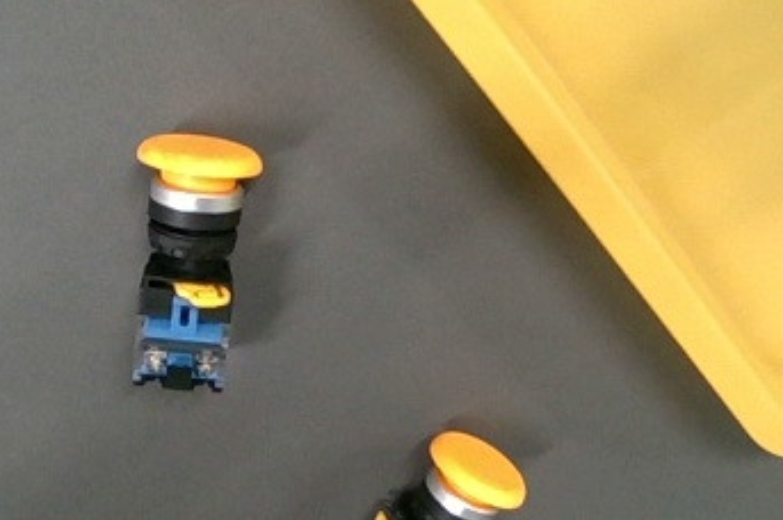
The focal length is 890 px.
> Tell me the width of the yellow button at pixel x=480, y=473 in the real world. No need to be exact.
Somewhere near 4 centimeters.
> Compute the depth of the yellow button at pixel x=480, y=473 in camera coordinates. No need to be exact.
Its depth is about 32 centimeters.
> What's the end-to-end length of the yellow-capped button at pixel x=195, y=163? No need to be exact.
It comes to about 4 centimeters.
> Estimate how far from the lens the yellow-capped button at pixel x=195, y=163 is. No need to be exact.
Estimated at 26 centimeters.
